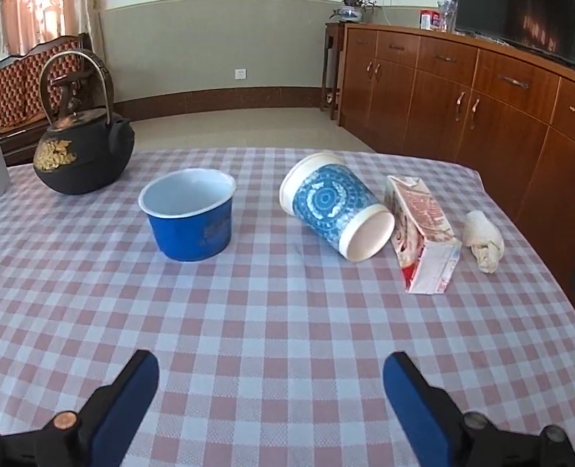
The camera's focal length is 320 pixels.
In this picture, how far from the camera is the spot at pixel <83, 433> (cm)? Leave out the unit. 5.5
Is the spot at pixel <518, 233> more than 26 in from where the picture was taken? no
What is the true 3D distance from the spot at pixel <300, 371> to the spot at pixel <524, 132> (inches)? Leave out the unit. 43.2
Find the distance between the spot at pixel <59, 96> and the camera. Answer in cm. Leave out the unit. 168.7
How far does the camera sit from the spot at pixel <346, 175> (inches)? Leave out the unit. 10.5
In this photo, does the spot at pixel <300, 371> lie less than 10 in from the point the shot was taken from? yes
